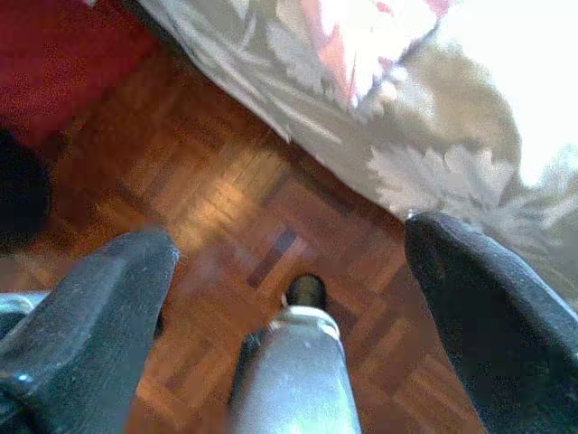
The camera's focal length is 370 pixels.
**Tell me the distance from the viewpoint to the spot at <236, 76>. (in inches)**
16 inches

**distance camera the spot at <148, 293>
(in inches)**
3 inches

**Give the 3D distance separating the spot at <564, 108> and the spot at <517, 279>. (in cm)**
22 centimeters

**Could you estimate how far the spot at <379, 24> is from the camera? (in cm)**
23 centimeters

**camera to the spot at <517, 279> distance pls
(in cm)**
6 centimeters

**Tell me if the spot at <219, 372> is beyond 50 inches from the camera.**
No

